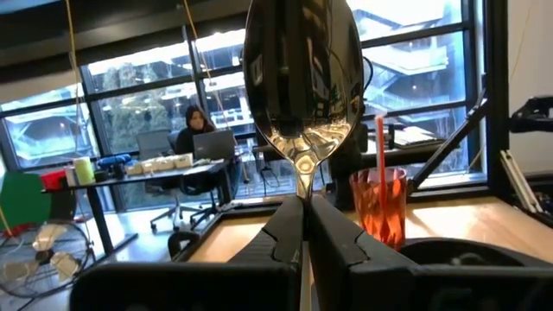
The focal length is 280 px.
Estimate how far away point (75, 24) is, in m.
3.360
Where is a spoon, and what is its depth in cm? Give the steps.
Location: (301, 78)
Opposite edges: (246, 98), (361, 98)
Size in the image = 361 - 246 = 115 px
True size ≈ 4.6 cm
Distance from the camera = focal length × true size / size in the image = 280 × 4.6 / 115 = 11.2 cm
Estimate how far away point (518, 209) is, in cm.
60.7
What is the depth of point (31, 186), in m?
2.740
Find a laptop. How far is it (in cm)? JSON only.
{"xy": [214, 145], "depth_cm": 244.0}
